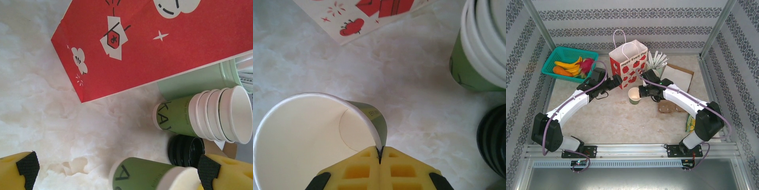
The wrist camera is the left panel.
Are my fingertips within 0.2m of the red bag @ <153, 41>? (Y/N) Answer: Y.
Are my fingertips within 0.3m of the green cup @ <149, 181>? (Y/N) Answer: Y.
